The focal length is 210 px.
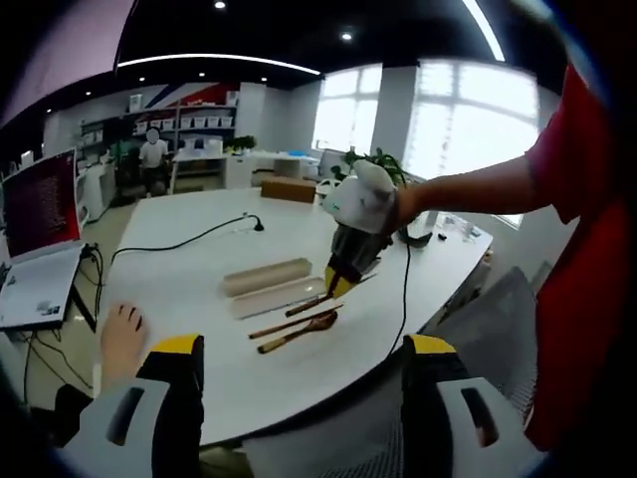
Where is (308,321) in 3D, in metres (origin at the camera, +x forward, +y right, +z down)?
(0.417, -0.009, 0.164)

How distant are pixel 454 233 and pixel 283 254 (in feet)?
3.71

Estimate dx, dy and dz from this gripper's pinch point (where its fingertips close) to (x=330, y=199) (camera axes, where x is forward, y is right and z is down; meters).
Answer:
(0.112, 0.024, -0.098)

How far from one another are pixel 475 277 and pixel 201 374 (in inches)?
84.87

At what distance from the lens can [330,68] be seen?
139.79 inches

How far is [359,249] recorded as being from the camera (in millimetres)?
276

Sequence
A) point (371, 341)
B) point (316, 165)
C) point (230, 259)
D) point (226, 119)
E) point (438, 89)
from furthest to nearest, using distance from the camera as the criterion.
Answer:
1. point (226, 119)
2. point (316, 165)
3. point (438, 89)
4. point (230, 259)
5. point (371, 341)

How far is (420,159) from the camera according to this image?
248.7 cm

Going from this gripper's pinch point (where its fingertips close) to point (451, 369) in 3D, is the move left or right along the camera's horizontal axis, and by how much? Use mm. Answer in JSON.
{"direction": "right", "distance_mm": 63}

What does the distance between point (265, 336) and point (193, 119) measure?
19.245 feet

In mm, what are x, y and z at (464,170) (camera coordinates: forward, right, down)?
(1986, 1865, -873)

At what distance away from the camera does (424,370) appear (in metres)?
0.07

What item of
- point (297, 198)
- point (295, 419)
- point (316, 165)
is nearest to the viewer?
point (295, 419)

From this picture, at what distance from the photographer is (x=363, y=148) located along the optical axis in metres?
3.40

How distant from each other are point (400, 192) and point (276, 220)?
0.66 metres

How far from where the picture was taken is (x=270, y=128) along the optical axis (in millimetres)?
5291

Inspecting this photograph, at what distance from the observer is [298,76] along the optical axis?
436.2cm

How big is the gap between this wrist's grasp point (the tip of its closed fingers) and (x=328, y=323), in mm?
313

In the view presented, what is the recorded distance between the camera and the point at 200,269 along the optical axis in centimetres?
50.1

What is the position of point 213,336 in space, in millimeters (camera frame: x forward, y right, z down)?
(337, -186, 177)

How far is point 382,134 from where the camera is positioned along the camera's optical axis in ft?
9.46

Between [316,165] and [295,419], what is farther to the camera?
[316,165]

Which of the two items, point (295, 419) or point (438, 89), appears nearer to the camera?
point (295, 419)

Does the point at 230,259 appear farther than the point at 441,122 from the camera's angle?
No

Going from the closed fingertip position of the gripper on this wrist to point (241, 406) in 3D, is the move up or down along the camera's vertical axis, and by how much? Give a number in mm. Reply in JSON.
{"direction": "down", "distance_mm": 196}

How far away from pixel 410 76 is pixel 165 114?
18.399 feet
